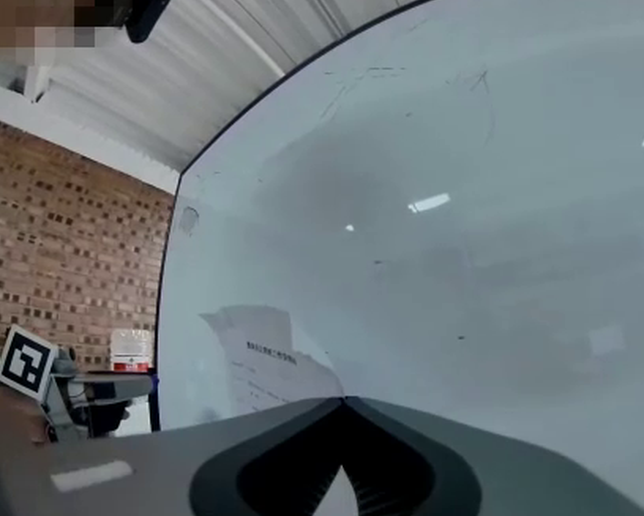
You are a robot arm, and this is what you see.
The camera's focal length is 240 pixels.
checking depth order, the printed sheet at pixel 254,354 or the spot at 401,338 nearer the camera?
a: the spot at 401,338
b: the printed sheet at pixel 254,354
a
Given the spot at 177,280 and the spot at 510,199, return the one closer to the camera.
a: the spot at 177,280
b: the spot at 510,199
b
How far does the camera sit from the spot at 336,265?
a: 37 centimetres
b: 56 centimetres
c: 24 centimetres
c
